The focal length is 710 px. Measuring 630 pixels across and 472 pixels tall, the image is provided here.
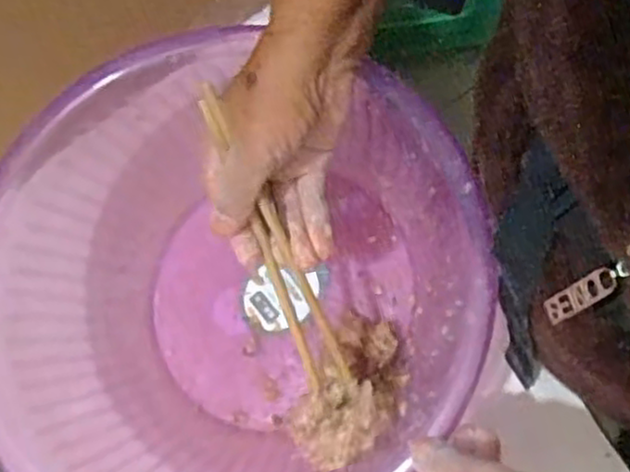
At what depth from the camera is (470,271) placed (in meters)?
0.418

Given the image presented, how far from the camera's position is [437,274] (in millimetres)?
478

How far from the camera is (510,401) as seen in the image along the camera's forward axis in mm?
496

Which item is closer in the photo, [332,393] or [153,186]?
[332,393]

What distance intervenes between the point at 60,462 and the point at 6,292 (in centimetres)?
10.7

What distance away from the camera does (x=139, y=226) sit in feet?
1.867

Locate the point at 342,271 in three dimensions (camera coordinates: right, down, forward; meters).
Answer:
(0.024, 0.026, 0.537)

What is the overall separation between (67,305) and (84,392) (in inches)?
2.27

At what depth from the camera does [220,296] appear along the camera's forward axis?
55.9 centimetres

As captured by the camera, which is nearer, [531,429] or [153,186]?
[531,429]

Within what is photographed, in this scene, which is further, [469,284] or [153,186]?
[153,186]

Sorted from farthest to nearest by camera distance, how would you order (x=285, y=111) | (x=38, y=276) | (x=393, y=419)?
(x=38, y=276) > (x=393, y=419) > (x=285, y=111)

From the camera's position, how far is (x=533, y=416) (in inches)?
19.28

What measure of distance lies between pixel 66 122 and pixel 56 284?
0.106 m

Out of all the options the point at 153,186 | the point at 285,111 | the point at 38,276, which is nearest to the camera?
the point at 285,111

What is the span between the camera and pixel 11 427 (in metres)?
0.463

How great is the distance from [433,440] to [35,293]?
0.270 m

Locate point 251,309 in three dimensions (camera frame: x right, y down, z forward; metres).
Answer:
(-0.040, 0.053, 0.553)

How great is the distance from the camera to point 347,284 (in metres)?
0.535

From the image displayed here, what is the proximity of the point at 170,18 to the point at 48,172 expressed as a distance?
144 millimetres

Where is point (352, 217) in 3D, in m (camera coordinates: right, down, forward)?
(0.032, -0.014, 0.543)

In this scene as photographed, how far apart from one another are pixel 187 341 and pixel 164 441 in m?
0.073

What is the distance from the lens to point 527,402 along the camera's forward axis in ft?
1.615
